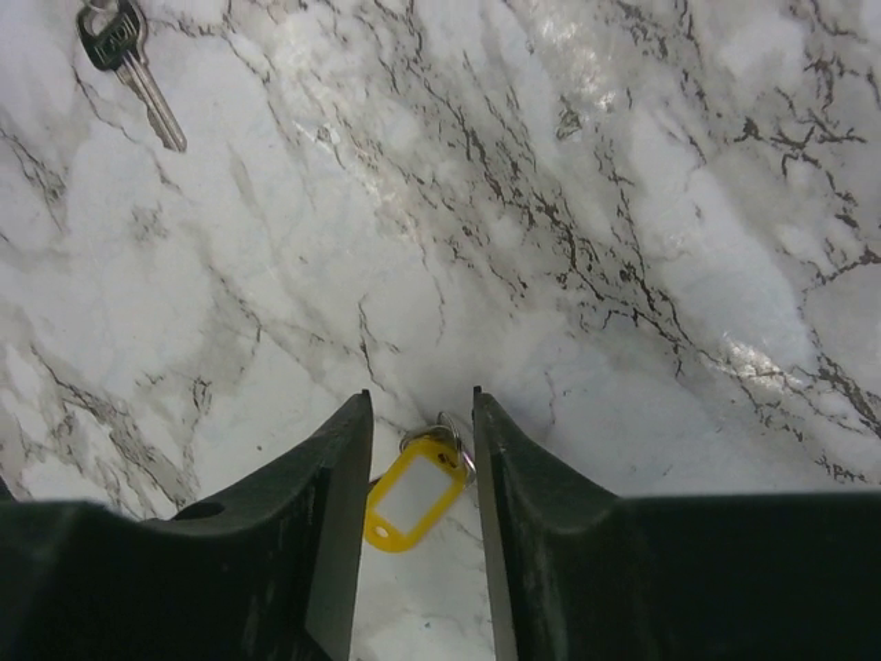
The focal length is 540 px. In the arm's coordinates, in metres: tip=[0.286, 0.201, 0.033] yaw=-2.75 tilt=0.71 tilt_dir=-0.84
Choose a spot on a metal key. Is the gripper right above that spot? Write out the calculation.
Metal key: at (114, 48)
Spot straight below the gripper: (440, 385)
Gap right in the image: about -0.106 m
Gap up in the image: about 0.104 m
Image right, in the arm's axes = (cos(yaw), sin(yaw)) = (cos(-2.75), sin(-2.75)) = (-0.924, -0.382)
Image up, in the arm's axes = (-sin(yaw), cos(yaw)) = (0.382, -0.924)
Move = gap right * image right + gap up * image up = -0.106 * (-0.924, -0.382) + 0.104 * (0.382, -0.924) = (0.138, -0.056) m
Target = tip + move = (0.286, 0.201) + (0.138, -0.056) = (0.424, 0.145) m
Length of the move = sqrt(0.138^2 + (-0.056)^2) = 0.149 m
Lined up (within 0.02 m)? 0.149 >= 0.02, so no
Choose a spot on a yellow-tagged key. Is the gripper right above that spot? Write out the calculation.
Yellow-tagged key: at (423, 482)
Spot straight below the gripper: (440, 385)
Gap right in the image: about -0.006 m
Gap up in the image: about -0.033 m
Image right, in the arm's axes = (cos(yaw), sin(yaw)) = (cos(-2.75), sin(-2.75)) = (-0.924, -0.382)
Image up, in the arm's axes = (-sin(yaw), cos(yaw)) = (0.382, -0.924)
Move = gap right * image right + gap up * image up = -0.006 * (-0.924, -0.382) + (-0.033) * (0.382, -0.924) = (-0.007, 0.033) m
Target = tip + move = (0.286, 0.201) + (-0.007, 0.033) = (0.279, 0.234) m
Length of the move = sqrt((-0.007)^2 + 0.033^2) = 0.034 m
Lined up (within 0.02 m)? 0.034 >= 0.02, so no
